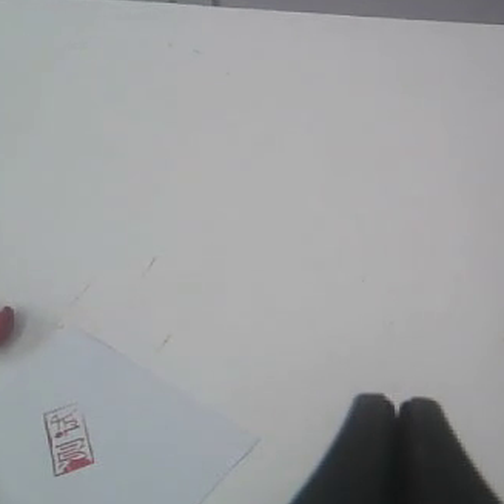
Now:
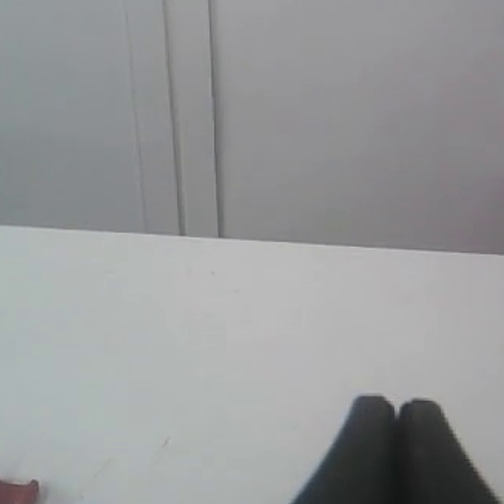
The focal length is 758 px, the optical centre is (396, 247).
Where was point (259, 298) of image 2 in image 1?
[249, 84]
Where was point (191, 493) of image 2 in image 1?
[183, 321]
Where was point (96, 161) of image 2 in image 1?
out of view
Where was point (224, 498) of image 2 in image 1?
[219, 327]
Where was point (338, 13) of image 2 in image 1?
out of view
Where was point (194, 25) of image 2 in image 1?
out of view
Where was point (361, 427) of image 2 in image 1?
on the gripper
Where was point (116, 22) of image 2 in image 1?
out of view
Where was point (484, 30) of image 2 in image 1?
out of view
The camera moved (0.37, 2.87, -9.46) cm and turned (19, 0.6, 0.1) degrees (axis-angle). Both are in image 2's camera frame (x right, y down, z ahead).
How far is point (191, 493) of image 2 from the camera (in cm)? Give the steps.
Same point in image 1: (183, 321)
Lens distortion: small
Corrected for the turn = (183, 321) rotated by (-19, -0.6, -0.1) degrees = (154, 595)
Shift in y = 595 - 493 = 102 px
Pixels from centre = 595 - 247 = 348 px
Depth = (focal length × move down - pixels from centre × move ahead) / shift = (758 × 2.87 - 348 × (-9.46)) / 102 = (2175.46 - (-3292.08)) / 102 = 5467.54 / 102 = 53.6 cm
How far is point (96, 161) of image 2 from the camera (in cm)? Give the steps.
Same point in image 1: out of view, so can't triangulate
Depth ≈ 97.6 cm
